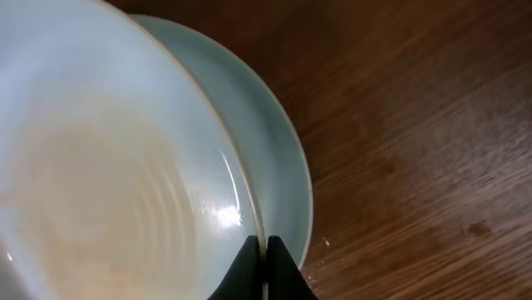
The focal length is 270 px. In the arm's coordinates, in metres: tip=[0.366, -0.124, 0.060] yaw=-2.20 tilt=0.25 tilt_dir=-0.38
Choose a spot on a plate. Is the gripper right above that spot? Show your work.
Plate: pixel (287, 165)
Spot straight below the gripper: (270, 191)
Gap right in the image ≈ 0.009 m
Gap up in the image ≈ 0.015 m
Image right, in the arm's axes = (cos(yaw), sin(yaw)) = (cos(-2.20), sin(-2.20)) = (-0.589, -0.808)
Image up, in the arm's axes = (-sin(yaw), cos(yaw)) = (0.808, -0.589)
Move = gap right × image right + gap up × image up = 0.009 × (-0.589, -0.808) + 0.015 × (0.808, -0.589) = (0.007, -0.016) m
Target = tip + move = (0.366, -0.124) + (0.007, -0.016) = (0.373, -0.140) m
Distance to move = √(0.007² + (-0.016)²) = 0.017 m
Lined up (within 0.02 m)? 0.017 < 0.02, so yes
